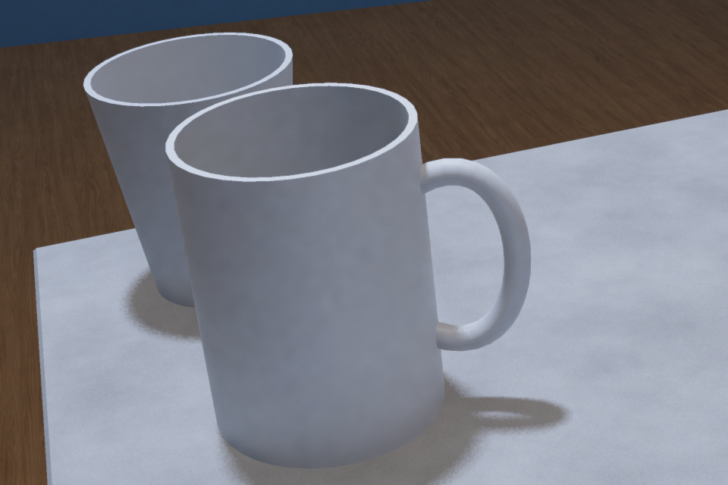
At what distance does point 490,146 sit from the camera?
8.985 feet

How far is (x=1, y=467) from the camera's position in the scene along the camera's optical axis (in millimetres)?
1926

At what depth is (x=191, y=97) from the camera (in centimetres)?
65.7

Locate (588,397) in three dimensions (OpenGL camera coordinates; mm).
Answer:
(85, -59, -531)

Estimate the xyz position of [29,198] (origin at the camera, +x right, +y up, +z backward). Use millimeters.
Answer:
(-659, 86, -2761)

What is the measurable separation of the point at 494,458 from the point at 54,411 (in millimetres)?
182

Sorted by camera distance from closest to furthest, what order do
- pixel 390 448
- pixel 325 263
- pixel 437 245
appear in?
pixel 325 263 < pixel 390 448 < pixel 437 245

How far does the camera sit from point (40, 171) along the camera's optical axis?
2882mm

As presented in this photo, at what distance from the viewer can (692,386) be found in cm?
52.9

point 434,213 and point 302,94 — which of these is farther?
point 434,213

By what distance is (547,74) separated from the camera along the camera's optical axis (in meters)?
3.06

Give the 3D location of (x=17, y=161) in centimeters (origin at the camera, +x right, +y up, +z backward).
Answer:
(-73.0, 17.2, -295.0)

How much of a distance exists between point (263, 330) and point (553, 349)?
136mm

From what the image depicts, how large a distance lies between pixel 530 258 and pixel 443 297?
0.361 ft

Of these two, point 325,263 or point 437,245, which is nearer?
point 325,263

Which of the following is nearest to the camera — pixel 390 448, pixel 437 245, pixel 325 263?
pixel 325 263

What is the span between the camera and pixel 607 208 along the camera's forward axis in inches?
26.50

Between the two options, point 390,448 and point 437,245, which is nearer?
point 390,448

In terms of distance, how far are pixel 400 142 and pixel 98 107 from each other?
171 mm

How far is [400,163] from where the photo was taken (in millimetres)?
478

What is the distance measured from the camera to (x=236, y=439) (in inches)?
20.55

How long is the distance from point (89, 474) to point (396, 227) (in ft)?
0.49

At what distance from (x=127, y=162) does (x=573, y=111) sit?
2327 mm
